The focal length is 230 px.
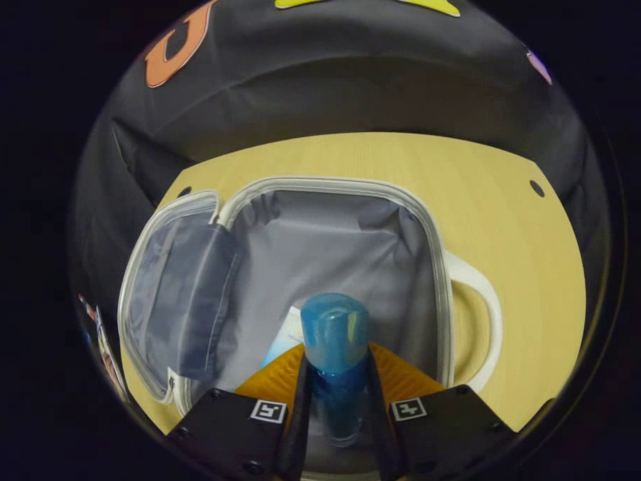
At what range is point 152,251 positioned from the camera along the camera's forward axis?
0.323 metres

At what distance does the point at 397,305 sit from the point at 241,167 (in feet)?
1.380

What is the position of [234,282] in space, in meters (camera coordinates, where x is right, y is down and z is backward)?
(-0.096, 0.052, -0.230)

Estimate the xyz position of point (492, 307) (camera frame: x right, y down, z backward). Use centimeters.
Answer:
(15.5, 7.0, -14.7)

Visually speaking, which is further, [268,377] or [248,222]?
[248,222]

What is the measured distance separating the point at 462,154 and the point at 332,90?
11.27 inches

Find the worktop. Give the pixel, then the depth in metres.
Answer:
(519, 267), 0.188 metres

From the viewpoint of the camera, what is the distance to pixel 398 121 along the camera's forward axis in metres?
0.369

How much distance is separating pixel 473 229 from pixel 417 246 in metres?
0.112

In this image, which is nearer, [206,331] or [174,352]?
[174,352]

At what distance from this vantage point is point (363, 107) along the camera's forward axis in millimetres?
355

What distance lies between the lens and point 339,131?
0.425 m

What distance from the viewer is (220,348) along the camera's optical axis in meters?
0.189

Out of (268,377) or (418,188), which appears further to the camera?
(418,188)

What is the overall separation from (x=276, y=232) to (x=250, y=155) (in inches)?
11.61

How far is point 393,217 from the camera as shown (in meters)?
0.220

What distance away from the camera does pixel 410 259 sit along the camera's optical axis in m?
0.214

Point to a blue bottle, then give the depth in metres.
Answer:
(334, 338), 0.100 metres

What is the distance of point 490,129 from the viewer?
31.1 cm
